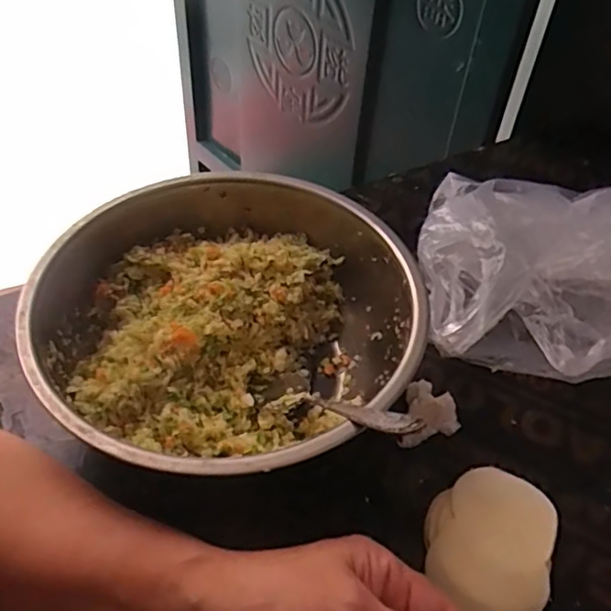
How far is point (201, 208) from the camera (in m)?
0.36
